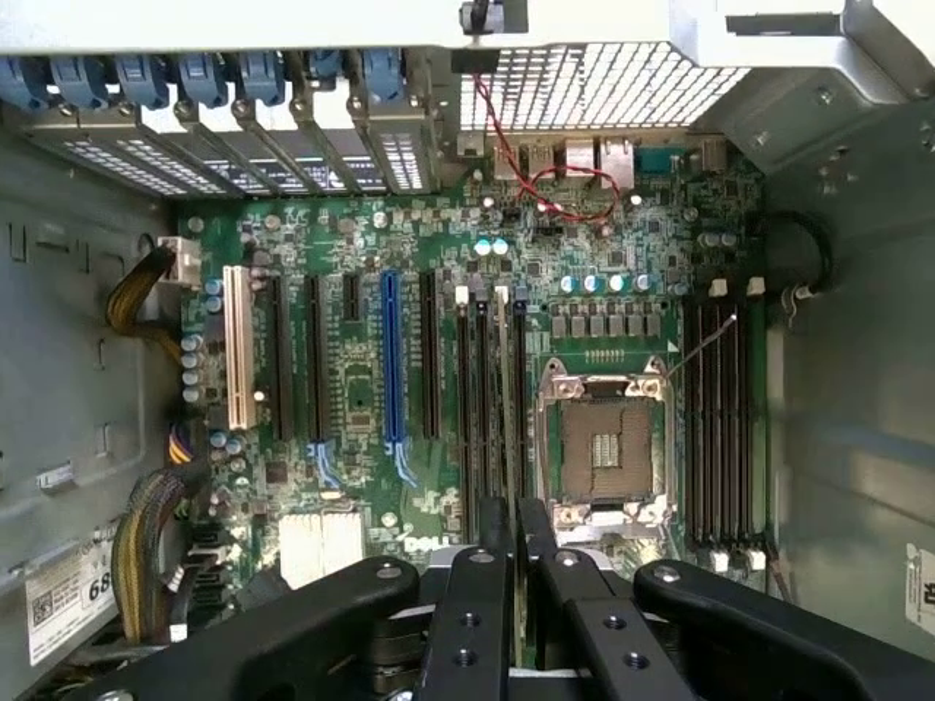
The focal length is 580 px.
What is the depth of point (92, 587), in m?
0.250
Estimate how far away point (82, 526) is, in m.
0.243
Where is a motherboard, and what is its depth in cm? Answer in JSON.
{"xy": [401, 358], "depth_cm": 31.6}
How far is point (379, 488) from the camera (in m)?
0.321
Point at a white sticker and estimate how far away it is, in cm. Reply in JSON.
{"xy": [69, 592], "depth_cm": 23.5}
